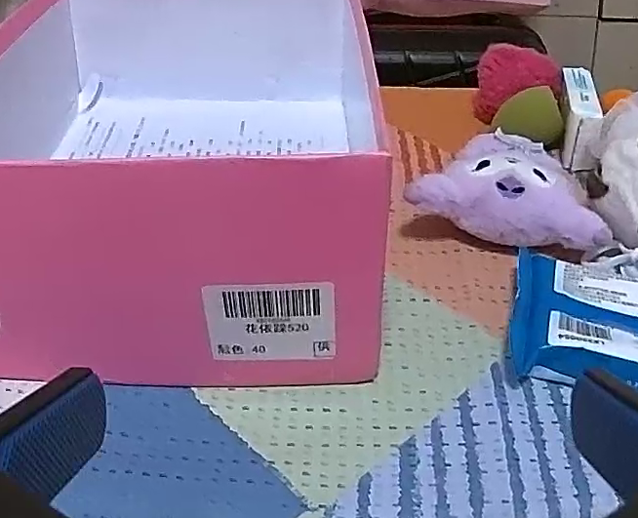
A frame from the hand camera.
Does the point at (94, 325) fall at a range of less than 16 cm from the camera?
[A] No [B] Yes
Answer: [A]
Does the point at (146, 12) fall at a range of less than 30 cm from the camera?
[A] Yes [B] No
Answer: [B]
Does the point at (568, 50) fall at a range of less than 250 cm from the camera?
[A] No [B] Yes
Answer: [B]
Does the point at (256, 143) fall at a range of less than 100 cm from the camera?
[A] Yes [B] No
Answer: [A]
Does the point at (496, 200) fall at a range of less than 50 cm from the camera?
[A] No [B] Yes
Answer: [B]
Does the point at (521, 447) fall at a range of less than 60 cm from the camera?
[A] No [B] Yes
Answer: [B]
